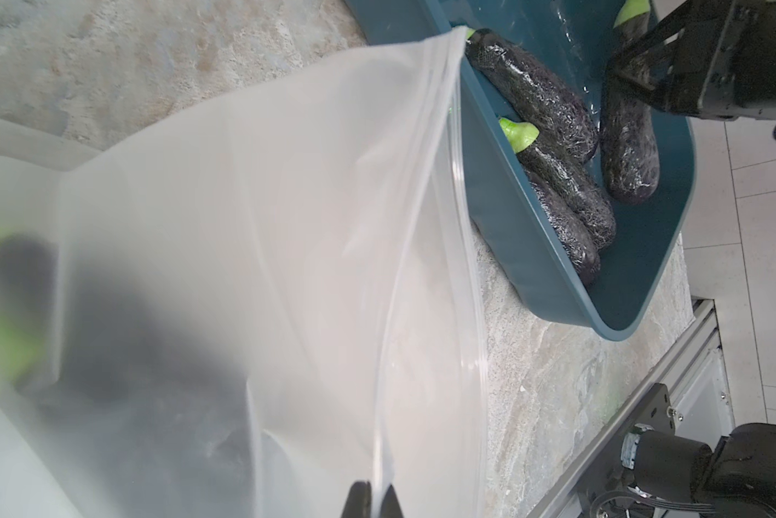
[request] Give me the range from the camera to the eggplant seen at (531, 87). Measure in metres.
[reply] The camera is 0.296 metres from the eggplant seen at (531, 87).
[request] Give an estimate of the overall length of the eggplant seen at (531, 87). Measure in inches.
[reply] 5.6 inches.
